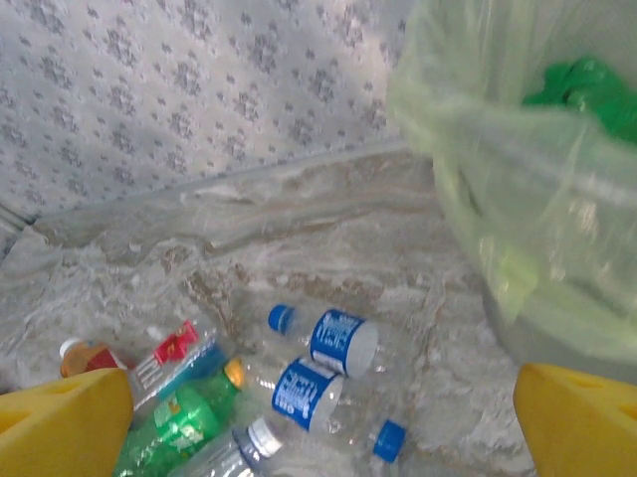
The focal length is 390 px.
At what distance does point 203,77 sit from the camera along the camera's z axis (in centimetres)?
52.1

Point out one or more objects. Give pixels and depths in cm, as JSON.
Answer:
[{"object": "green bottle", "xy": [577, 84], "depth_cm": 26.5}, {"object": "loose bottles", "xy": [309, 393], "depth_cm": 33.2}, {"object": "bin", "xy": [468, 169], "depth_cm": 14.9}]

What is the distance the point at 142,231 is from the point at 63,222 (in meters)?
0.231

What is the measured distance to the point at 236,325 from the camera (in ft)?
1.542

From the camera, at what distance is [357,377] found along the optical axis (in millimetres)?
358

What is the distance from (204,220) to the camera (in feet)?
1.977

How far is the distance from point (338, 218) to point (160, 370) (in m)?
0.274

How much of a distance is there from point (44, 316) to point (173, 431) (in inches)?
15.44

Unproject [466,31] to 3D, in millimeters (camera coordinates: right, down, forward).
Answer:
(77, -110, 204)

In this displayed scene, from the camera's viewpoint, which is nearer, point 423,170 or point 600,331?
point 600,331

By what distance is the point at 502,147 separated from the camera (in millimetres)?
125

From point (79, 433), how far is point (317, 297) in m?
0.382

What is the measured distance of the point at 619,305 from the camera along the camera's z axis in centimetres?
13.8

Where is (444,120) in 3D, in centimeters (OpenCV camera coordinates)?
(4.6, -4.4, 14.4)

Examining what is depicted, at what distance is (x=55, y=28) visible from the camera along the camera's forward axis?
1.575 feet

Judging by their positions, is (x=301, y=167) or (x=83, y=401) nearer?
(x=83, y=401)

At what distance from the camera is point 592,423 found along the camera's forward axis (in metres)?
0.069

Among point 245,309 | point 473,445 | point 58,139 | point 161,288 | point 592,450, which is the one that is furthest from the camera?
point 58,139
